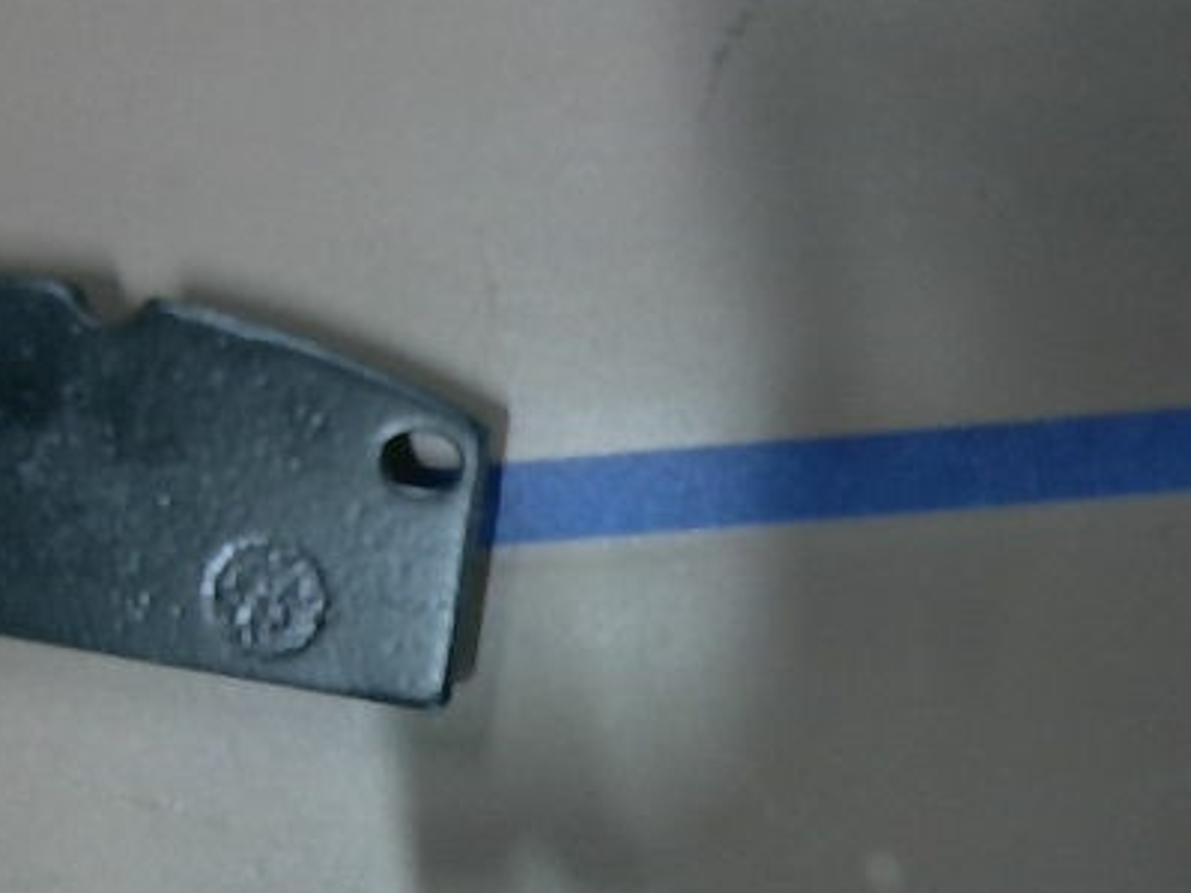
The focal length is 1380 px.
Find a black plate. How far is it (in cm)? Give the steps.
Location: (150, 530)
Edges: (100, 651), (163, 301)
Size in pixels = sqrt((163 - 100)^2 + (651 - 301)^2) = 356 px
True size ≈ 4.1 cm
Depth = focal length * true size / size in pixels = 1380 * 4.1 / 356 = 15.9 cm
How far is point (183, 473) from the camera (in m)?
0.158
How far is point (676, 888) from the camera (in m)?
0.175
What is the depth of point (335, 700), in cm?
17.2
